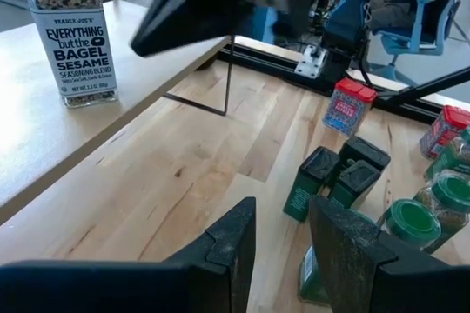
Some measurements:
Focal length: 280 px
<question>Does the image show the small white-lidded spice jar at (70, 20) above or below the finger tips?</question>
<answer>above</answer>
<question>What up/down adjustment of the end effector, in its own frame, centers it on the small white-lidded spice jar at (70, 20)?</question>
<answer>7.9 centimeters up</answer>
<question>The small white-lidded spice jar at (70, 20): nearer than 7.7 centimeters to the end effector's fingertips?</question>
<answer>no</answer>
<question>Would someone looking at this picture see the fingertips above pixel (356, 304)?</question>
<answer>yes</answer>
